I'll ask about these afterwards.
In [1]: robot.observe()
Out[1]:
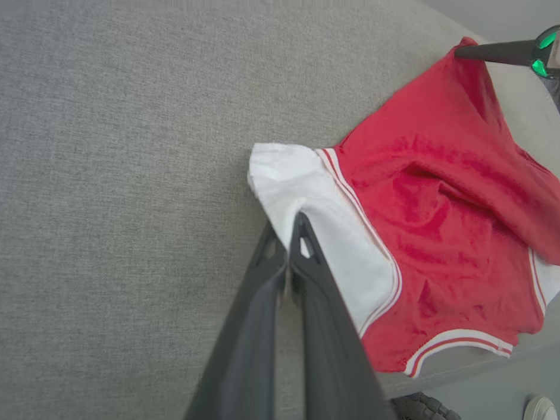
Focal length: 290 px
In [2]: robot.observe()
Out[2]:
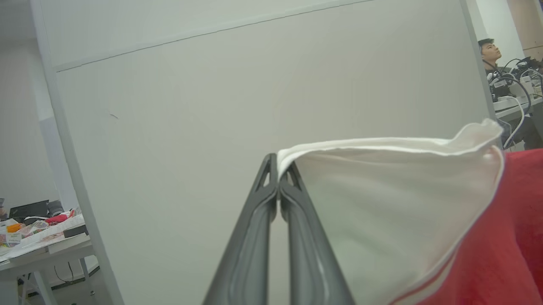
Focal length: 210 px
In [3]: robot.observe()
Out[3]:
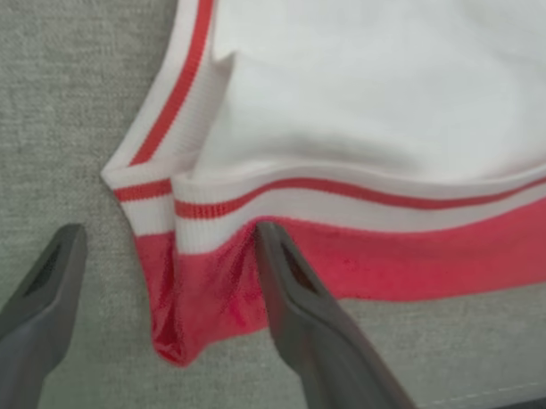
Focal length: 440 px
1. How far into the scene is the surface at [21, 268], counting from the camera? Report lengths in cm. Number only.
9.3
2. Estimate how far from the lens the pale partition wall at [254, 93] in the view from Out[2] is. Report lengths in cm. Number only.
48.6
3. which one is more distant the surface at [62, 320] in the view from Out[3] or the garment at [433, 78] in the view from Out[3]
garment at [433, 78] in the view from Out[3]
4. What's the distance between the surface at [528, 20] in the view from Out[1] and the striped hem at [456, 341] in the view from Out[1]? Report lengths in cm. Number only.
77.0
